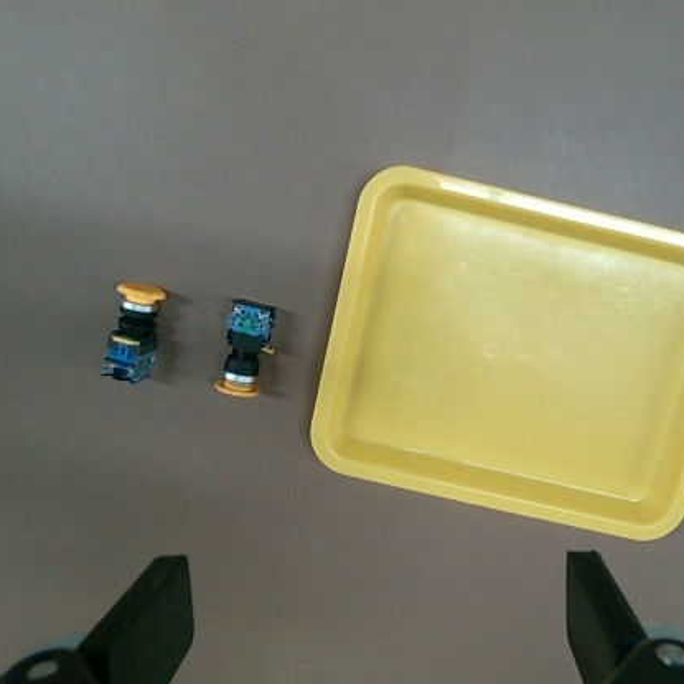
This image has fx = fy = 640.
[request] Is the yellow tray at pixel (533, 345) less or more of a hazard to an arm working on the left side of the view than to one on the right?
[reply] less
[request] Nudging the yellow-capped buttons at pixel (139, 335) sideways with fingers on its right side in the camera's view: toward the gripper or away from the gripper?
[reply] away from the gripper
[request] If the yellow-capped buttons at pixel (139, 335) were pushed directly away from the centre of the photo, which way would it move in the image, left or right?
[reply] left
